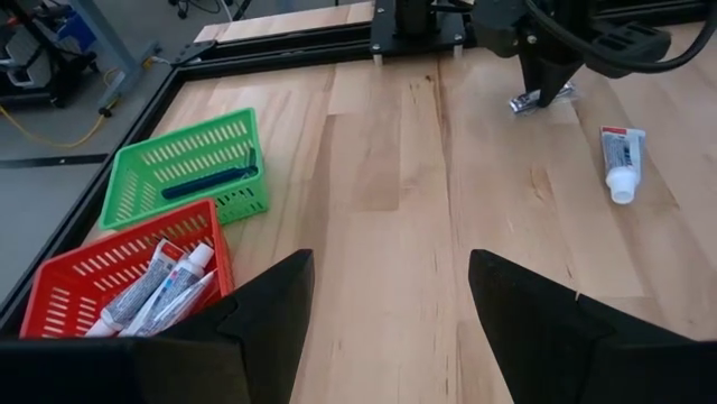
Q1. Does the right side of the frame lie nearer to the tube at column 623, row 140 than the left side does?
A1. yes

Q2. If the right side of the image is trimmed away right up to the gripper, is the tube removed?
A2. yes

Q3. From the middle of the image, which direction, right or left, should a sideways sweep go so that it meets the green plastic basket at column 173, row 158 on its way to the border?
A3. left

